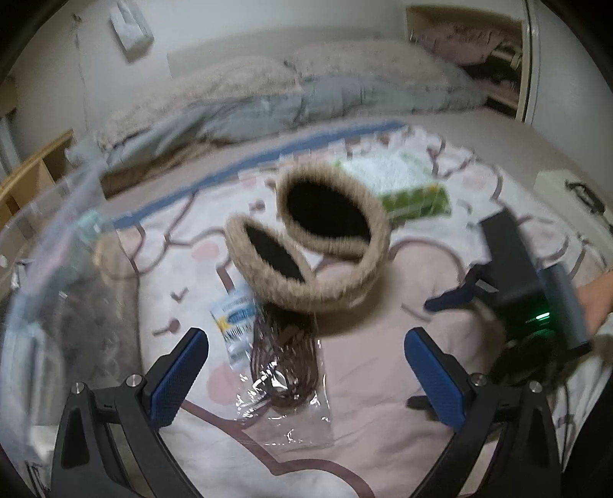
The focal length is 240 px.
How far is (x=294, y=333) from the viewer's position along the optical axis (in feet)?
0.69

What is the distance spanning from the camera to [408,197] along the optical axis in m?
0.28

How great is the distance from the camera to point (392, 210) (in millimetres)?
285

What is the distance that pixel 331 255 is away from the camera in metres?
0.28

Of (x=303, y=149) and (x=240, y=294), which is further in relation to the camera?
(x=303, y=149)

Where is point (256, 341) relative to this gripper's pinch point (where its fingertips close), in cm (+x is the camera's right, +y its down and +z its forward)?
(-4.3, 3.6, 7.3)

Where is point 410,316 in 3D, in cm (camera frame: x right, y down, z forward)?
(10.8, 5.3, 21.7)

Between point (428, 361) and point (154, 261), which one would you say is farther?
point (154, 261)

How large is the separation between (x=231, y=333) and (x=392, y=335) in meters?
0.15

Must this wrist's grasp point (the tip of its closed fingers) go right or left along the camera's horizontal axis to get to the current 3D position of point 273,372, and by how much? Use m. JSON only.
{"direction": "left", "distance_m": 0.025}

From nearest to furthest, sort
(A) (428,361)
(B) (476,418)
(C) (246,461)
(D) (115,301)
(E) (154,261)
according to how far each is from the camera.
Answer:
(B) (476,418), (A) (428,361), (C) (246,461), (D) (115,301), (E) (154,261)

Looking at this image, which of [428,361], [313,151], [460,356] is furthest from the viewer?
[313,151]

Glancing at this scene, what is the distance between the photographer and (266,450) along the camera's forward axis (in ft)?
0.50

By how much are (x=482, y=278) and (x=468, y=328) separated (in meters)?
0.05

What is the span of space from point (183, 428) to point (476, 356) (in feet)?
0.98

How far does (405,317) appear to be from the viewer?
217 millimetres

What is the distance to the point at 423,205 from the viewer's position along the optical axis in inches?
11.67

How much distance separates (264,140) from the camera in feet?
1.97

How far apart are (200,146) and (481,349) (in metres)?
0.77

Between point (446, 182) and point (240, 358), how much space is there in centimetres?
42.9

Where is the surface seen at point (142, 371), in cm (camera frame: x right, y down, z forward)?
(-19.4, 13.0, 21.3)

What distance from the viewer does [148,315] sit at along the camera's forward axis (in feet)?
0.88

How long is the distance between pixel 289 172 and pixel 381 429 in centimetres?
26.8

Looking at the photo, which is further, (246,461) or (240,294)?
(240,294)

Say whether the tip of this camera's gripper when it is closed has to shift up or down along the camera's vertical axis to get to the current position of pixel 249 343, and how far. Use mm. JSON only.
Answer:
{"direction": "down", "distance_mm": 42}

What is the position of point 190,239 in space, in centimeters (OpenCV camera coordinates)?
(-18.0, -3.7, 34.6)

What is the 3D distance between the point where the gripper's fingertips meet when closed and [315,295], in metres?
0.06
